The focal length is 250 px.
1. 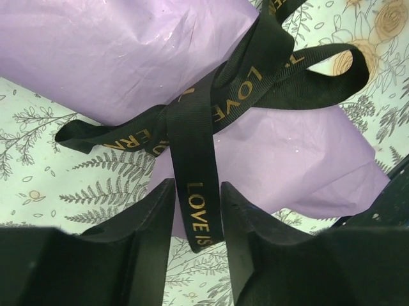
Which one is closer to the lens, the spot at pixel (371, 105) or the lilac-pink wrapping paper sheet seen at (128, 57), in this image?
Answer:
The lilac-pink wrapping paper sheet seen at (128, 57).
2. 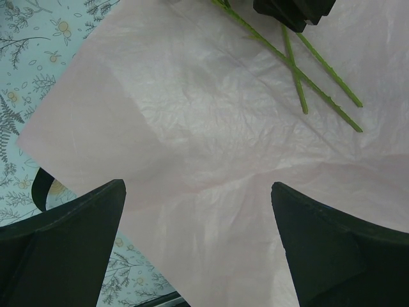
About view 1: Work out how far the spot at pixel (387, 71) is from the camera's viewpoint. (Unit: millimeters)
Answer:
204 mm.
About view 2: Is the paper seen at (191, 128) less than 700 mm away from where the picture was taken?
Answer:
Yes.
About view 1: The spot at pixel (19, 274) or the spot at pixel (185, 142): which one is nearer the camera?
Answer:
The spot at pixel (19, 274).
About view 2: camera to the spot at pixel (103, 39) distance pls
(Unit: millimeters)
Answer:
309 mm.
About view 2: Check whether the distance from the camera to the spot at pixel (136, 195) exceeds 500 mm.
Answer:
No.
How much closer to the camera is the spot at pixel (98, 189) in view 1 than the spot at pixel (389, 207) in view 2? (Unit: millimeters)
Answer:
91 mm.
